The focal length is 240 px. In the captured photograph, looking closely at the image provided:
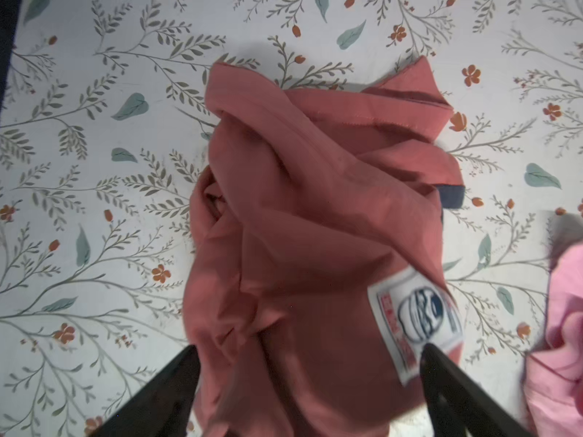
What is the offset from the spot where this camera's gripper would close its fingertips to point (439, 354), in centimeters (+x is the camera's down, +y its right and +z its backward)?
(-0.7, 4.5, 1.3)

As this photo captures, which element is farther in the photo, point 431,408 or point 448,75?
point 448,75

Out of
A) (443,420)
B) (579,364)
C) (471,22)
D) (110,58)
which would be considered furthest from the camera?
(110,58)

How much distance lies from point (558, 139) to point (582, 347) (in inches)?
6.13

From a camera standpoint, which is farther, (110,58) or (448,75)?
(110,58)

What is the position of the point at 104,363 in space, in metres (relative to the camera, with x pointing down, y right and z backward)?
(0.111, -0.152, -0.212)

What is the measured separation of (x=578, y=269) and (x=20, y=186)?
1.490 feet

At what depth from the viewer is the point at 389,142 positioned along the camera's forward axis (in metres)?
0.191

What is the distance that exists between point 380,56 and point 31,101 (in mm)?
300

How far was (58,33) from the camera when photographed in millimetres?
226

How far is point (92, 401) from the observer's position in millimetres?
211

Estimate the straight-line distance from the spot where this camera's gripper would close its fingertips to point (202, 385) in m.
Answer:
0.091

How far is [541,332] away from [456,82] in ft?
0.673

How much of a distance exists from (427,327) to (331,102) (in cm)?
16.0

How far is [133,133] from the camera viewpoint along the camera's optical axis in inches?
8.57

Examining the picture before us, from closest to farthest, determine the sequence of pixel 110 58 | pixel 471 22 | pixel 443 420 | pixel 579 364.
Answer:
1. pixel 443 420
2. pixel 579 364
3. pixel 471 22
4. pixel 110 58

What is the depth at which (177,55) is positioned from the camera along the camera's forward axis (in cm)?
21.8

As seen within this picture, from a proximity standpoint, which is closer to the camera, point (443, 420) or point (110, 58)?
point (443, 420)

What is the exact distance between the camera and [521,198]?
0.191 meters

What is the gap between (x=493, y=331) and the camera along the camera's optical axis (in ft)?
0.618

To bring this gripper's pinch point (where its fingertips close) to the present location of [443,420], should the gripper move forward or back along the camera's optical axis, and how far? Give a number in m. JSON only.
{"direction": "back", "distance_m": 0.017}

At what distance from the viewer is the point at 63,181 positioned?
22.1 cm

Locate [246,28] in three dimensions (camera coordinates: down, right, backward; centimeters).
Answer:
(-15.3, -3.8, -21.4)

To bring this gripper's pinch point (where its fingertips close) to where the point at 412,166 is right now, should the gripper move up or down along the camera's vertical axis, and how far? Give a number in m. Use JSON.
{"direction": "up", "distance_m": 0.083}

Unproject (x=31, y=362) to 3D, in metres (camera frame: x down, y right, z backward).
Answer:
(0.110, -0.212, -0.216)

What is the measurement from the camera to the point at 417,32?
204 millimetres

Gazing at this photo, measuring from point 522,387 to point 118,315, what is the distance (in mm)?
332
